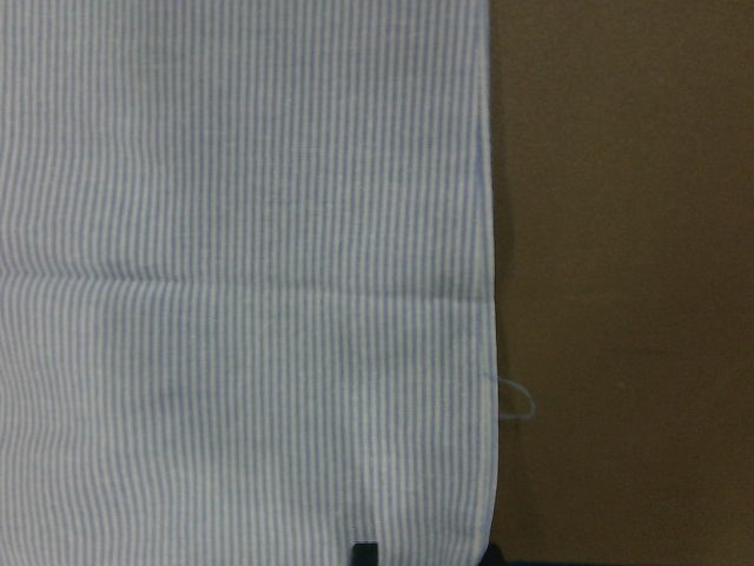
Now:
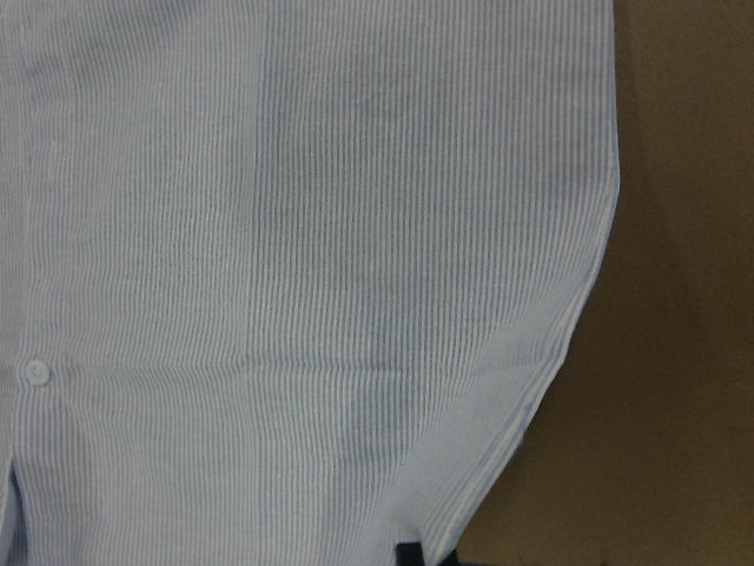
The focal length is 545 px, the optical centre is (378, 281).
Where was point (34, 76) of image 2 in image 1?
out of view
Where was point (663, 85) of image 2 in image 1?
out of view
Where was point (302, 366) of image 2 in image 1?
[23, 275]
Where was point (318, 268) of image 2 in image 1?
[46, 124]
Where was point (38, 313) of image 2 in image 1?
out of view
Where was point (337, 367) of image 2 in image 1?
[78, 276]
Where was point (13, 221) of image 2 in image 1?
out of view
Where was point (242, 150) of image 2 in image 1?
out of view
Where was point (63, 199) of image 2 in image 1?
out of view
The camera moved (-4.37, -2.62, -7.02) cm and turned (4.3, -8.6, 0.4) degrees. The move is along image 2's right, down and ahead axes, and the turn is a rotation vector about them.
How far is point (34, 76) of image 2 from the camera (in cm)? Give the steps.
In image 1: out of view, so can't triangulate
Estimated depth ~ 27.6 cm
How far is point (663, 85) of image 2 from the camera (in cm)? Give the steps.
In image 1: out of view, so can't triangulate
Estimated depth ~ 21.0 cm
